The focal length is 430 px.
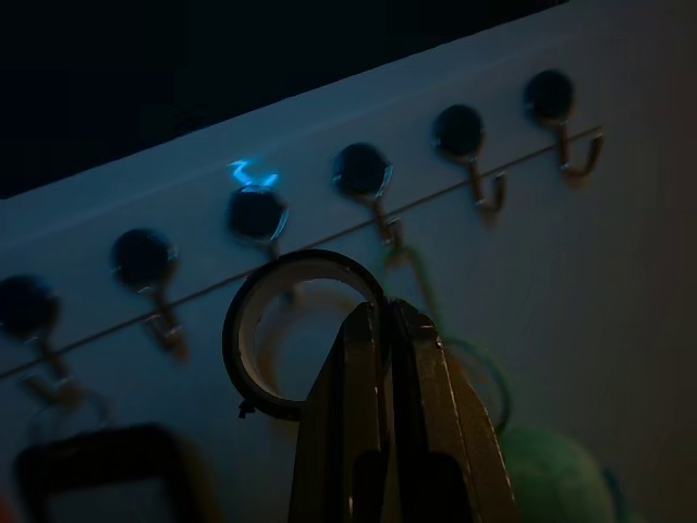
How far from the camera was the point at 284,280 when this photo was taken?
0.412ft

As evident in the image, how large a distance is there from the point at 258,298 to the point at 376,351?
46 mm

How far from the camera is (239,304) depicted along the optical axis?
114 millimetres

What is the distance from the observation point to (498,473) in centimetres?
6.5

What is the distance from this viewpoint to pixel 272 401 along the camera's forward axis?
0.11m

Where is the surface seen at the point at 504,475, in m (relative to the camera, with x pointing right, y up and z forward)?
(0.024, -0.032, 0.065)

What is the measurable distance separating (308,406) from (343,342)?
15 mm

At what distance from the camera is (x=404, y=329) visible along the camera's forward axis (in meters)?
0.09

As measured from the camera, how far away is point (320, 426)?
74mm

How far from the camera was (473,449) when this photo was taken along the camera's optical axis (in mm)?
68

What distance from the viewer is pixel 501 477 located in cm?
6.5

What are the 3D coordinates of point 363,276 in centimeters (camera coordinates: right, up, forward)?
(0.3, -0.3, 11.4)

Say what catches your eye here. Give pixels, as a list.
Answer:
- hook (259, 215)
